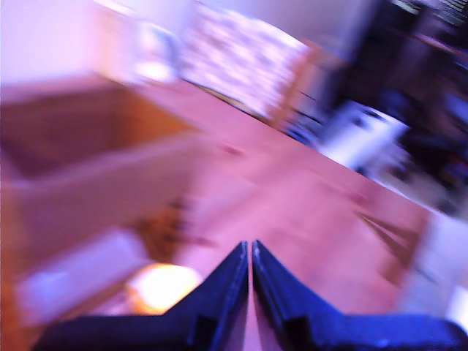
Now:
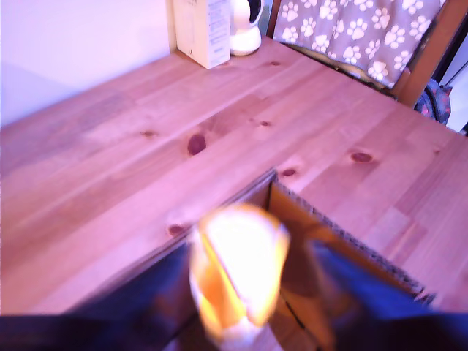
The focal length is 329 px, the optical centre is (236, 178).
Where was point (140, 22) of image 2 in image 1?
[66, 40]
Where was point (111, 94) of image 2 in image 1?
[29, 91]
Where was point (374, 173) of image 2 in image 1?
[240, 162]
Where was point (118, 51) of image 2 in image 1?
[42, 59]
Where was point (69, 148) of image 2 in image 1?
out of view
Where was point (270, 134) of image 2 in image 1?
hidden
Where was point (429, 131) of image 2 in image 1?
[286, 144]
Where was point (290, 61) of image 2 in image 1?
[191, 93]
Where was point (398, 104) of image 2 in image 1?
[268, 127]
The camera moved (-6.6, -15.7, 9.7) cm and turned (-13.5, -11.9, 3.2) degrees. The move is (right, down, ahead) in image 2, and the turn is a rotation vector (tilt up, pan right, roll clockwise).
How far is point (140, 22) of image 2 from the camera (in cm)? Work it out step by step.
Same point in image 1: (66, 40)
Lens distortion: small
Without the rotation = (66, 40) rotated by (13.5, 11.9, -3.2) degrees = (120, -36)
Parallax in y = -36 - 22 = -58 px
Pixels from centre = -36 - 178 = -214 px
Depth = (focal length · move down - pixels from centre · move ahead) / parallax = (329 · (-15.7) - (-214) · 9.7) / (-58) = (-5165.3 - (-2075.8)) / (-58) = -3089.5 / (-58) = 53.3 cm
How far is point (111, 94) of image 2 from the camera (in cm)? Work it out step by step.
Same point in image 1: (29, 91)
Lens distortion: small
Without the rotation = (29, 91) rotated by (13.5, 11.9, -3.2) degrees = (95, 25)
Parallax in y = 25 - 94 = -69 px
Pixels from centre = 25 - 178 = -153 px
Depth = (focal length · move down - pixels from centre · move ahead) / parallax = (329 · (-15.7) - (-153) · 9.7) / (-69) = (-5165.3 - (-1484.1)) / (-69) = -3681.2 / (-69) = 53.4 cm
